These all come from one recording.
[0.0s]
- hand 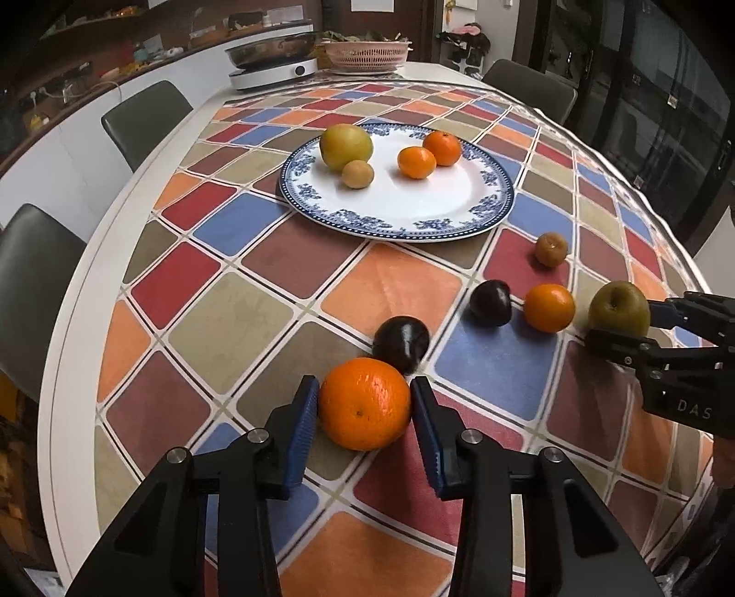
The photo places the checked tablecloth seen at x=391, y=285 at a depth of 17.5 cm.
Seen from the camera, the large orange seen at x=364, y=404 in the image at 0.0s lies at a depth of 10.1 cm.
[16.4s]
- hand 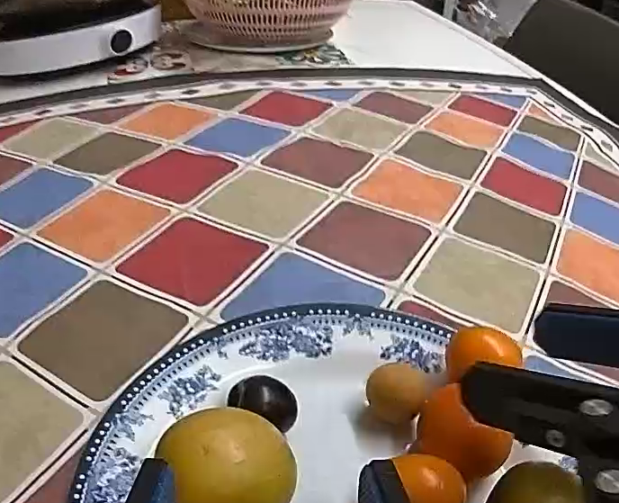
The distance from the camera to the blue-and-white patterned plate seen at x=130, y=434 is 20.6 cm.
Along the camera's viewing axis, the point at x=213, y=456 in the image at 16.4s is 16.5 cm out.
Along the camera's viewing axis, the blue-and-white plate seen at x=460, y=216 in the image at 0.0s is 19.9 cm out.
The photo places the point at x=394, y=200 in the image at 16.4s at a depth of 38.8 cm.
